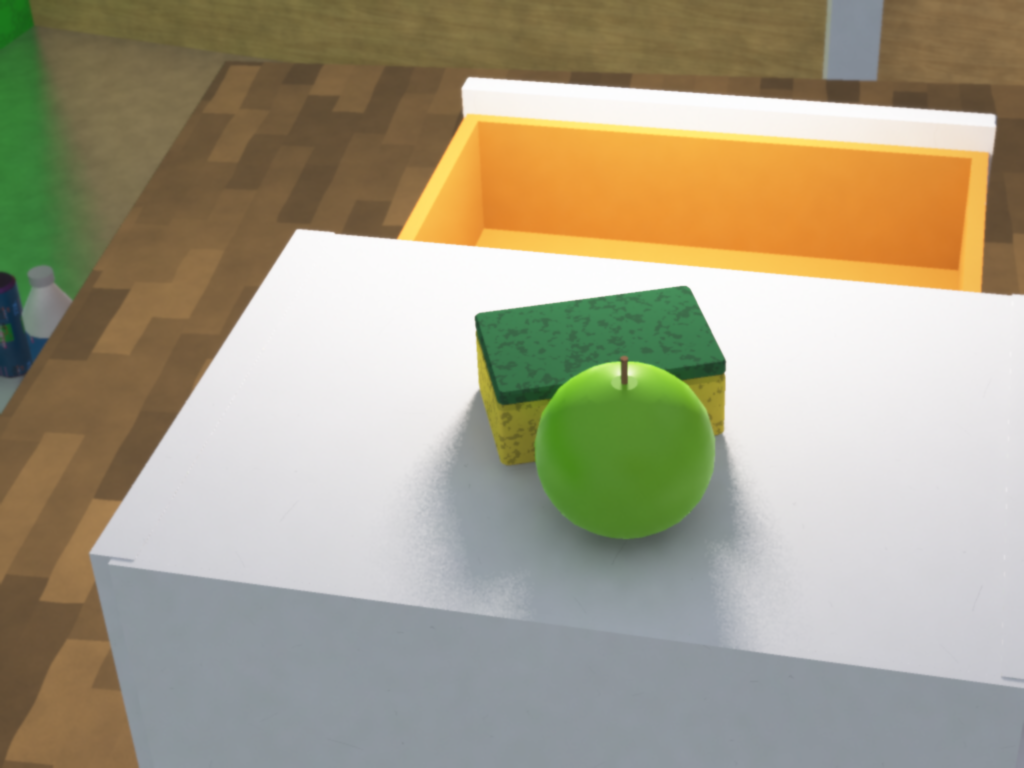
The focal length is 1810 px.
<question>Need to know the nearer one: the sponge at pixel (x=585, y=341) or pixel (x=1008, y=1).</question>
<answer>sponge at pixel (x=585, y=341)</answer>
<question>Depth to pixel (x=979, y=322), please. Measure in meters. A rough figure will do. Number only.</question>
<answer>0.7</answer>
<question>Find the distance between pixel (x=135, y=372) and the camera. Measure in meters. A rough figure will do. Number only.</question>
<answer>1.7</answer>
